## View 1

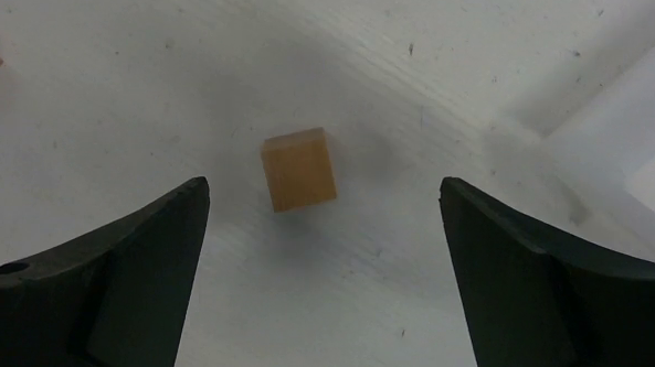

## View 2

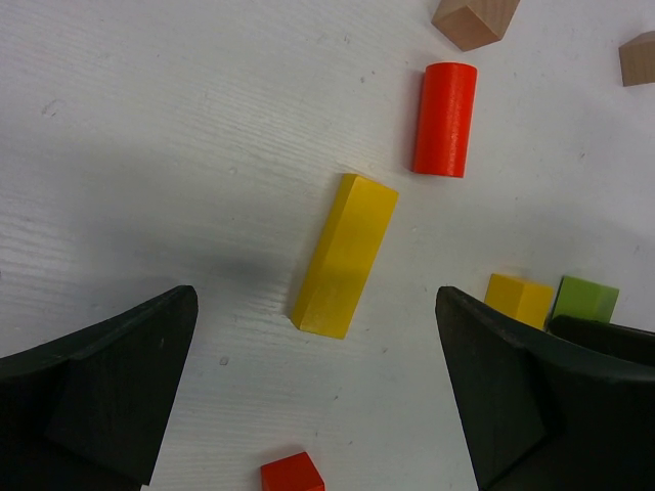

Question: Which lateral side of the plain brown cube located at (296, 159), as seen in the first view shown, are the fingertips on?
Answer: right

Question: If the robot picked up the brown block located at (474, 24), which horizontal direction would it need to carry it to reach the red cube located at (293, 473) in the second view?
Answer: left

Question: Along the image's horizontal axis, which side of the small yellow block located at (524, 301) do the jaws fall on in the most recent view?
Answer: left

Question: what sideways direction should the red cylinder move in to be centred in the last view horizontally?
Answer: left

